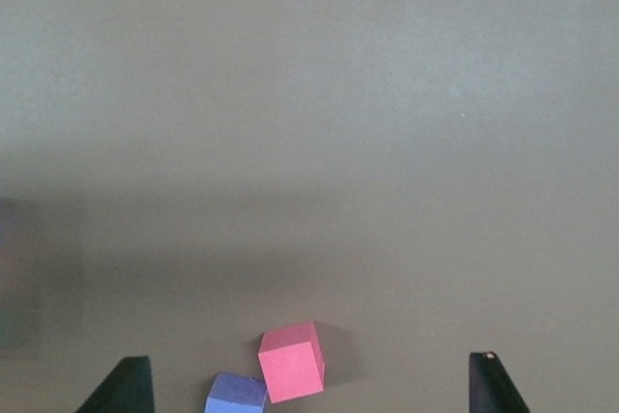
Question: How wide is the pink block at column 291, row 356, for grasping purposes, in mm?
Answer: 66 millimeters

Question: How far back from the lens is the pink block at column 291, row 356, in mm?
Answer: 581 millimeters

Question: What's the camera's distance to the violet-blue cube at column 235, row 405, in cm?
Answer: 58.8 centimeters

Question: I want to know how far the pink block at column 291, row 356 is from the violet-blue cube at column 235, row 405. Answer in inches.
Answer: 3.3 inches

